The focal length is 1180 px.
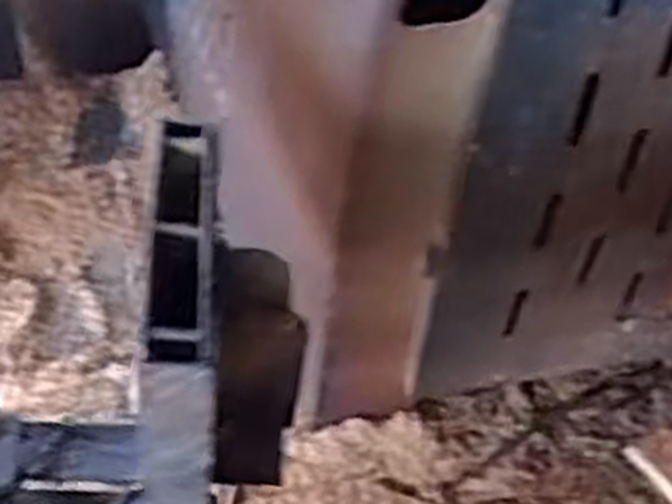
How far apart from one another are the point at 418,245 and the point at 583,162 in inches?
8.25

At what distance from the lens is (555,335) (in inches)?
64.42

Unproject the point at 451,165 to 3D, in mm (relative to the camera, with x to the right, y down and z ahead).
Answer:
(127, -95, 1372)

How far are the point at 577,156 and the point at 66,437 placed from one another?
83.8cm

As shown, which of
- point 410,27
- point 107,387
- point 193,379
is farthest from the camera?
point 107,387

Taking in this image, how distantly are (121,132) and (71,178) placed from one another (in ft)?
0.439

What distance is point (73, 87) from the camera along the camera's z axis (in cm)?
232.5

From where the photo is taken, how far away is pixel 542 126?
1372mm

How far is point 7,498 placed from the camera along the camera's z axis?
2.314 ft

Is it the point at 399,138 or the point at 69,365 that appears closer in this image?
the point at 399,138

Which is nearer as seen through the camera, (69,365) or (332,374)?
(332,374)

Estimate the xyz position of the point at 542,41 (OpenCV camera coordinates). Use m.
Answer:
(0.210, -0.216, 1.290)

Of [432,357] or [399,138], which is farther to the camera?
[432,357]

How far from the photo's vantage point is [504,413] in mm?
1791

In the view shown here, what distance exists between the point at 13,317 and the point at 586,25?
0.994 m

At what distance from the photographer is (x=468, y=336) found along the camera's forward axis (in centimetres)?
161.3

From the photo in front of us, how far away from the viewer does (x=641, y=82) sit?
136.9 cm

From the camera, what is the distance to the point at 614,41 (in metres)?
1.315

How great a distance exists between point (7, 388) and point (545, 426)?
811 millimetres

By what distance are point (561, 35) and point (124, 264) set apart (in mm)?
906

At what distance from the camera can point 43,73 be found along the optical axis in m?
2.384

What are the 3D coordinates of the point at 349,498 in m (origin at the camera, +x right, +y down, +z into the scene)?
(0.018, 0.338, 1.616)

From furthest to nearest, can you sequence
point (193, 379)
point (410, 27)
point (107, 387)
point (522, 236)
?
point (107, 387) → point (522, 236) → point (410, 27) → point (193, 379)
